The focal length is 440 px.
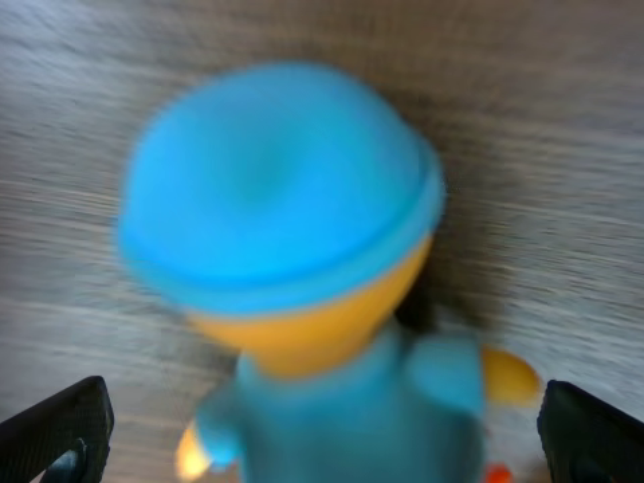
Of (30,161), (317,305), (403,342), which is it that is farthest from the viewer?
(30,161)

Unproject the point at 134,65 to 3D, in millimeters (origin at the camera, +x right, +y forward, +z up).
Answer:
(-41, 96, 39)

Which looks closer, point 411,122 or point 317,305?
point 317,305

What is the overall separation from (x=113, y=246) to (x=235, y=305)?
0.065m

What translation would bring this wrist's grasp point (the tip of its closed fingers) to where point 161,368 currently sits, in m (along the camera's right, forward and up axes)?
(-0.046, 0.028, -0.001)

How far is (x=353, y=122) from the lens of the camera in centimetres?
6.1

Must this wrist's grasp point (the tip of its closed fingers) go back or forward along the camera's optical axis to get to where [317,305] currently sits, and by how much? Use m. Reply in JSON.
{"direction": "back", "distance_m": 0.034}

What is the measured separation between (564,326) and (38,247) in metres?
0.136

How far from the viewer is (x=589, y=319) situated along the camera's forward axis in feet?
0.351

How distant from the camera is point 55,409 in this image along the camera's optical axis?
3.04 inches

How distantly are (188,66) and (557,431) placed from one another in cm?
11.0

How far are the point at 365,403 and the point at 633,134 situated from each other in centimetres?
8.0

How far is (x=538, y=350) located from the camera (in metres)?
0.111

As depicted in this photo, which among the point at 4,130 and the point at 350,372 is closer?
the point at 350,372

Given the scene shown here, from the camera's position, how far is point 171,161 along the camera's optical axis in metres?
0.062

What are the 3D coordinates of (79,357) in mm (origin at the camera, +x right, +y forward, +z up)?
(-69, 124, -33)

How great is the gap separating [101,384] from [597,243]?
11.5 cm

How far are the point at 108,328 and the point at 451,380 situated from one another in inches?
3.60

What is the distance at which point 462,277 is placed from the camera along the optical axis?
0.106 meters

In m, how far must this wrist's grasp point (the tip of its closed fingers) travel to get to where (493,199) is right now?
0.059

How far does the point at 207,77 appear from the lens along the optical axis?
96 mm

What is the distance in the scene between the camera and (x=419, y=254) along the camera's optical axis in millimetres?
66

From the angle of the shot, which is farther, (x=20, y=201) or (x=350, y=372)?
(x=20, y=201)

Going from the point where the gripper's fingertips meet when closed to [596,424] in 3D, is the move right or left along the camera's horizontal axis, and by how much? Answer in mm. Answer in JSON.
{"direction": "right", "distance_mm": 47}

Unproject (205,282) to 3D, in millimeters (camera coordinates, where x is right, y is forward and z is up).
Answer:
(-16, 61, -6)

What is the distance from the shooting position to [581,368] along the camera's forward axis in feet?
0.366

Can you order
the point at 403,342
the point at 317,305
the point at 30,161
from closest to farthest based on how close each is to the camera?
the point at 317,305 < the point at 403,342 < the point at 30,161
